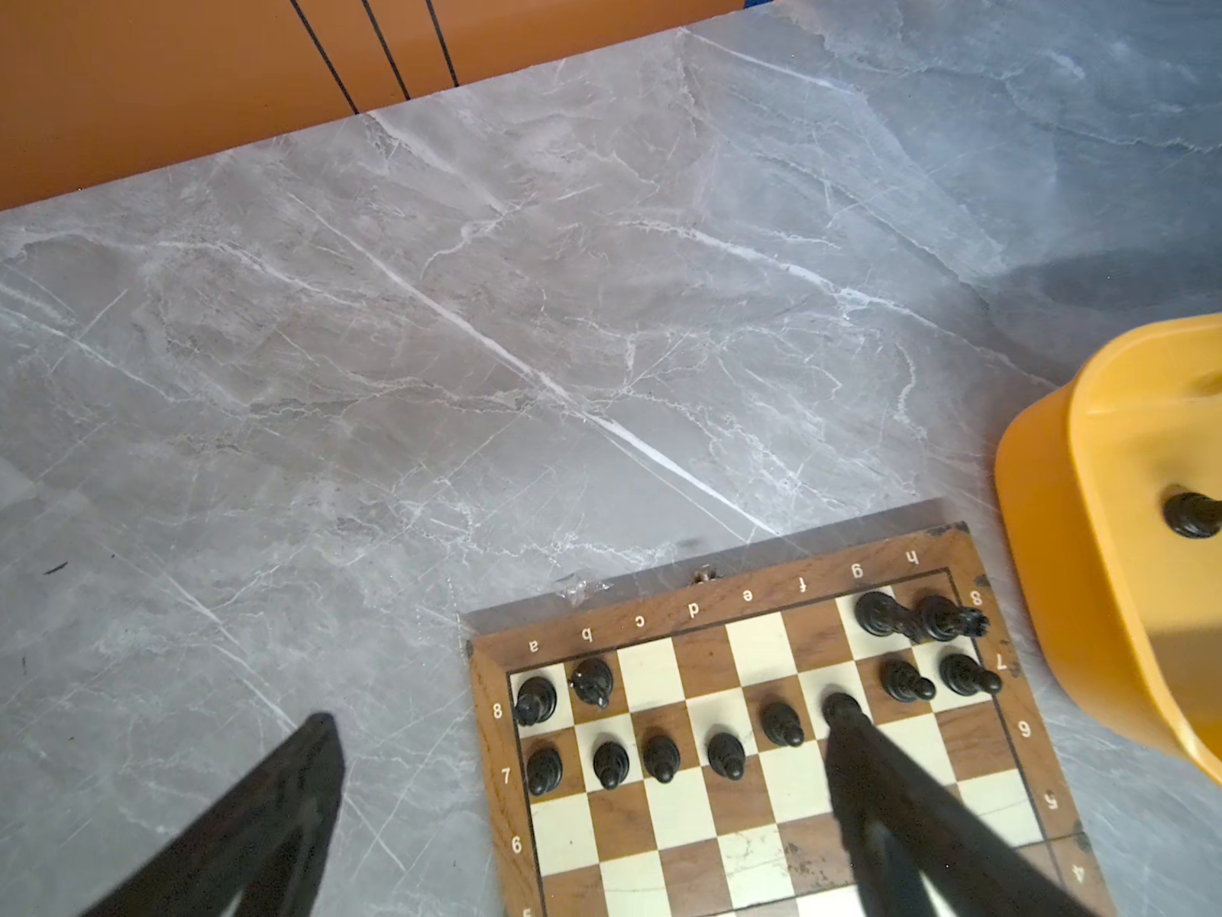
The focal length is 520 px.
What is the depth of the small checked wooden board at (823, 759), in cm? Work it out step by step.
Real size: about 23.8 cm
Opposite edges: (492, 825), (1039, 717)
Apparent size = sqrt((1039 - 492)^2 + (825 - 717)^2) = 558 px
Distance = focal length * real size / apparent size = 520 * 23.8 / 558 = 22.2 cm
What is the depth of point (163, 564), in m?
0.283
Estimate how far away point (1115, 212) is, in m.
0.282
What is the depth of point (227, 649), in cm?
26.9
